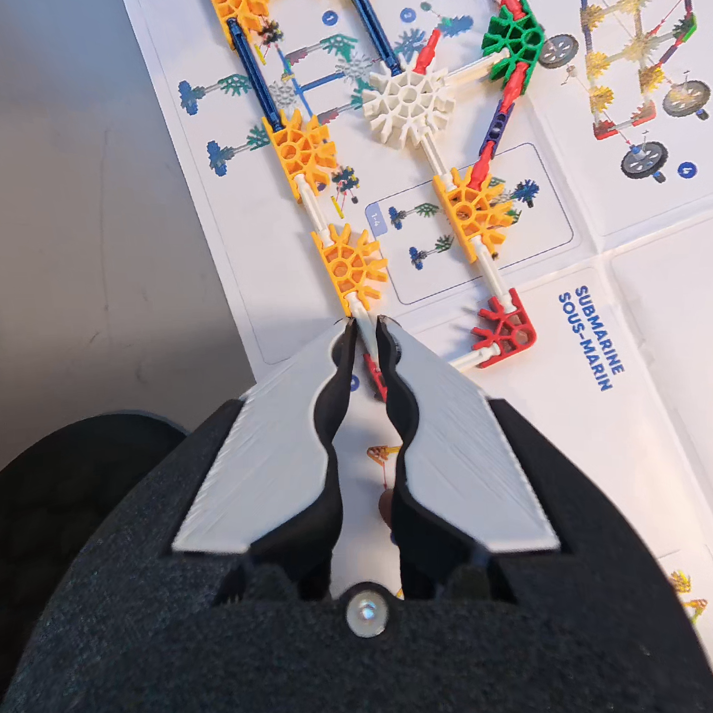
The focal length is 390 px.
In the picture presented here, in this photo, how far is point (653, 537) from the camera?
0.453ft

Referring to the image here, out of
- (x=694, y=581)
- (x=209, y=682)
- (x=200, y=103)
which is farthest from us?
(x=200, y=103)

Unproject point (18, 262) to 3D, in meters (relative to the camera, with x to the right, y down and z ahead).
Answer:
(-0.144, -0.040, 0.173)

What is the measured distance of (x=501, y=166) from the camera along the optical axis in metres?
0.158

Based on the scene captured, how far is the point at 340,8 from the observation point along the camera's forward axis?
17.1cm

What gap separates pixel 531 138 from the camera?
0.519 ft

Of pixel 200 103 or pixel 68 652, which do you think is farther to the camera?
pixel 200 103

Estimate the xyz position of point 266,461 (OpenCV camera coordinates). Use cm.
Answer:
(-1.8, 2.1, 7.9)

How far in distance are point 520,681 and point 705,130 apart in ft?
0.674

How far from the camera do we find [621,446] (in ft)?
0.468

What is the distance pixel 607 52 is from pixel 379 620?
0.218m

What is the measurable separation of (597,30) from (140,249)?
0.695ft

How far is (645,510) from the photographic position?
0.139 metres

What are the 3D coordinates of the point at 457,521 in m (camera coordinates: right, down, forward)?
(0.018, 0.029, 0.066)

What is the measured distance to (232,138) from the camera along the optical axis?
0.170 meters

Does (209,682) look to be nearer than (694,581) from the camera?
Yes

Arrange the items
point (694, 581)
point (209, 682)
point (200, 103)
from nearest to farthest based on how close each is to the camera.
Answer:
point (209, 682), point (694, 581), point (200, 103)

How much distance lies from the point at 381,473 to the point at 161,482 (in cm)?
9.2

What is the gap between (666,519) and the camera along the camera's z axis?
138mm

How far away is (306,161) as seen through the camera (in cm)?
16.4

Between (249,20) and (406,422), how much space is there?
0.182 m

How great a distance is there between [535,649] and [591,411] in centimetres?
12.1

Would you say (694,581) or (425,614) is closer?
(425,614)
